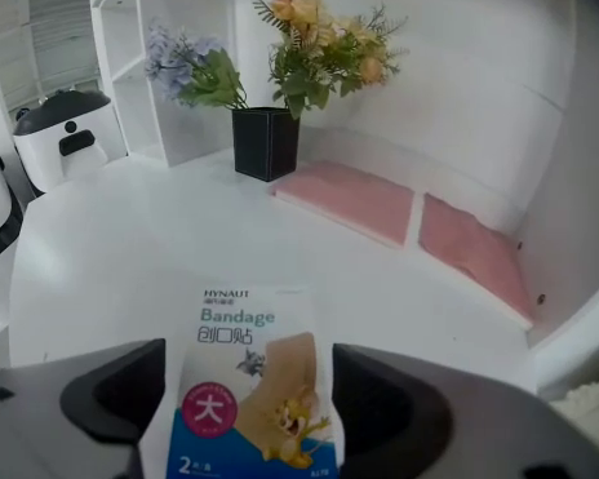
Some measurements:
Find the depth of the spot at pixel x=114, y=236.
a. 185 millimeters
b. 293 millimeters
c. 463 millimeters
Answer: a. 185 millimeters
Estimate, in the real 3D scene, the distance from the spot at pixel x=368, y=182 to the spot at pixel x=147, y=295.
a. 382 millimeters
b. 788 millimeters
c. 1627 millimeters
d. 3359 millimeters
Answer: a. 382 millimeters
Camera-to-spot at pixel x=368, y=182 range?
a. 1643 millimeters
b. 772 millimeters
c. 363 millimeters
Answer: c. 363 millimeters
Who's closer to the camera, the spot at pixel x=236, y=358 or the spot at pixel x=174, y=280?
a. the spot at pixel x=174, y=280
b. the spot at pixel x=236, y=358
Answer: b. the spot at pixel x=236, y=358
